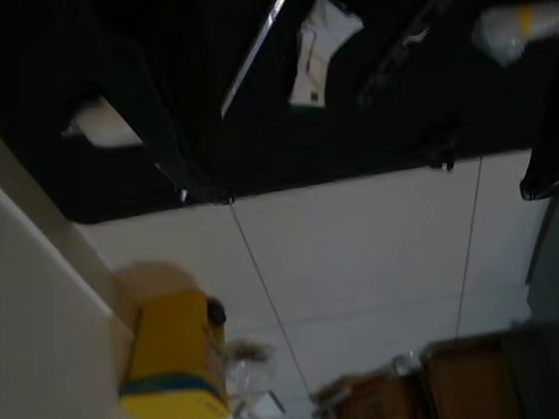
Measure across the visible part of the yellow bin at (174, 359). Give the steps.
Real size ≈ 21.5 cm
Edges: (131, 362), (223, 357)
Apparent size = √((223 - 131)² + (362 - 357)²) = 92 px
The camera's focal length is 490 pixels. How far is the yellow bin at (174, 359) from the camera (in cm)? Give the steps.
Depth = focal length · real size / apparent size = 490 · 21.5 / 92 = 114.5 cm
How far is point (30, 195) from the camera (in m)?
0.885
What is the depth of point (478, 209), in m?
1.124
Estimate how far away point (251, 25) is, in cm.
73.0
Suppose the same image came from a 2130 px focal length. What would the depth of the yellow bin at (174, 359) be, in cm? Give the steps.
Depth = focal length · real size / apparent size = 2130 · 21.5 / 92 = 497.8 cm
